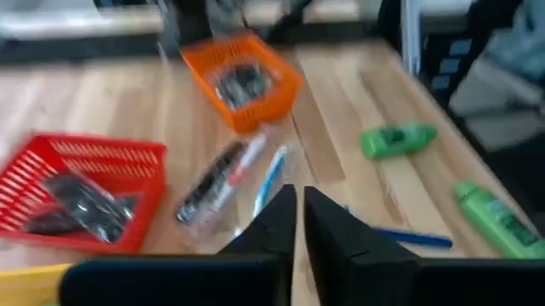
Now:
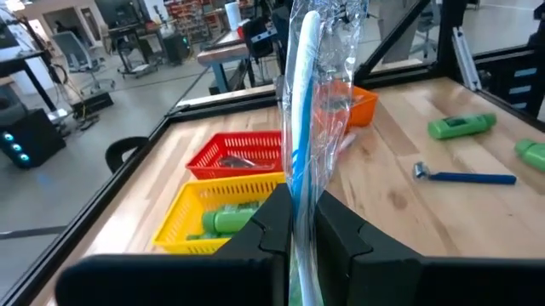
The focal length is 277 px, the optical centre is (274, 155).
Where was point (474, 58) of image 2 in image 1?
[420, 17]
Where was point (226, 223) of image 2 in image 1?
out of view
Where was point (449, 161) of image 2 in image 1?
[379, 200]
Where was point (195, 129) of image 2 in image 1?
[18, 87]
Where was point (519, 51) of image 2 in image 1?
[461, 18]
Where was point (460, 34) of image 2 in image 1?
out of view
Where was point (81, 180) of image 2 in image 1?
out of view
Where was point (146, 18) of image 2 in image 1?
out of view
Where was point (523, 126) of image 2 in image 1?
[460, 143]
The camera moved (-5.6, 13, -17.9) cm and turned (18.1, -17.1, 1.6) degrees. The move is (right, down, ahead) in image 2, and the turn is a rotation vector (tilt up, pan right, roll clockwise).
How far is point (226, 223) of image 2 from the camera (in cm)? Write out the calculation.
In image 1: out of view, so can't triangulate
Depth ~ 33.9 cm
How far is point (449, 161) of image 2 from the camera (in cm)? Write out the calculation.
In image 1: (379, 200)
Lens distortion: small
Without the rotation = (379, 200) rotated by (-18.1, 17.1, -1.6) degrees = (515, 314)
Parallax in y = 314 - 161 = 153 px
Pixels from centre = 314 - 155 = 159 px
Depth = (focal length * move down - pixels from centre * move ahead) / parallax = (277 * 13 - 159 * (-17.9)) / 153 = (3601 - (-2846.1)) / 153 = 6447.1 / 153 = 42.1 cm
